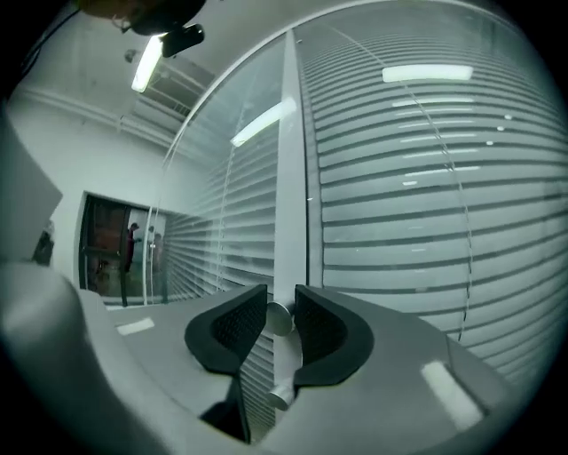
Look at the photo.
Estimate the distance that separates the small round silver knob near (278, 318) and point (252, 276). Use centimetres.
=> about 7.1 cm
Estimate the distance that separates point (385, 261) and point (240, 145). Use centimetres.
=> about 30.8 cm
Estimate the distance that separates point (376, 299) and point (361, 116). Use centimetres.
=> about 18.2 cm
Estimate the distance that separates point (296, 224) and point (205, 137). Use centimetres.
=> about 56.1 cm
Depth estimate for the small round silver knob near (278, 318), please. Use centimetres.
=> about 11.6 cm
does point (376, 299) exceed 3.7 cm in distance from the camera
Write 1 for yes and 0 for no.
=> 1
